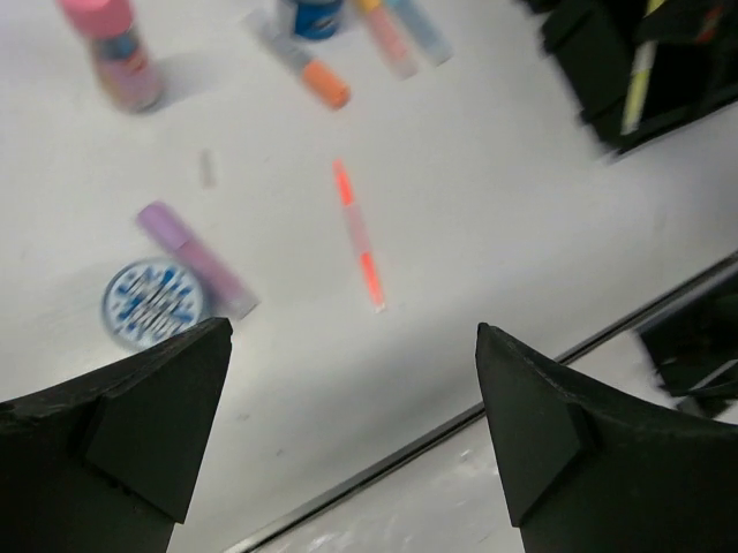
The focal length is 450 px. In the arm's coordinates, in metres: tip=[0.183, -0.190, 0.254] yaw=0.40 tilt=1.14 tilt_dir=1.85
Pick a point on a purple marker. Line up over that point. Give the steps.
Purple marker: pixel (159, 221)
Where the gripper would land: (287, 367)
Gap right in the picture ≈ -0.108 m
Gap up in the picture ≈ 0.111 m
Picture right, in the arm's axes = (cos(yaw), sin(yaw)) = (cos(0.40), sin(0.40)) = (0.921, 0.389)
Picture up, in the arm's axes = (-sin(yaw), cos(yaw)) = (-0.389, 0.921)
Move = gap right * picture right + gap up * picture up = -0.108 * (0.921, 0.389) + 0.111 * (-0.389, 0.921) = (-0.143, 0.060) m
New position = tip + move = (0.183, -0.190) + (-0.143, 0.060) = (0.040, -0.130) m
Length of the move = sqrt((-0.143)^2 + 0.060^2) = 0.155 m
Already lined up (within 0.02 m)? 0.155 >= 0.02, so no
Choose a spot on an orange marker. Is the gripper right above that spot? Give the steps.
Orange marker: pixel (354, 221)
Where the gripper would land: (287, 367)
Gap right in the picture ≈ 0.053 m
Gap up in the picture ≈ 0.132 m
Picture right, in the arm's axes = (cos(yaw), sin(yaw)) = (cos(0.40), sin(0.40)) = (0.921, 0.389)
Picture up, in the arm's axes = (-sin(yaw), cos(yaw)) = (-0.389, 0.921)
Move = gap right * picture right + gap up * picture up = 0.053 * (0.921, 0.389) + 0.132 * (-0.389, 0.921) = (-0.003, 0.142) m
New position = tip + move = (0.183, -0.190) + (-0.003, 0.142) = (0.180, -0.048) m
Length of the move = sqrt((-0.003)^2 + 0.142^2) = 0.142 m
Lined up (within 0.02 m)? 0.142 >= 0.02, so no
